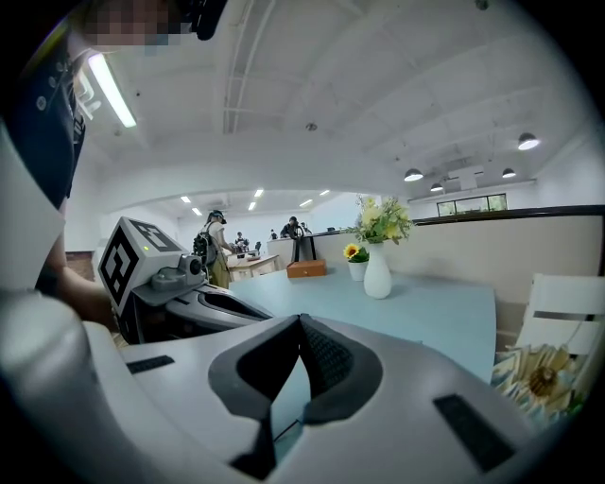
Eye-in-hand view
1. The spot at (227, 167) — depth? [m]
About 2.384 metres
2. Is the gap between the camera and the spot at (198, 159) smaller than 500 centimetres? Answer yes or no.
Yes
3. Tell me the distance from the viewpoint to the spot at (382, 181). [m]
About 4.100 metres
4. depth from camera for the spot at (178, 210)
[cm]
About 451.0 centimetres
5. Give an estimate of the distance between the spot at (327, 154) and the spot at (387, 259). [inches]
About 137.1 inches
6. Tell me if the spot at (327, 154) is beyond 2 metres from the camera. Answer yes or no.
Yes
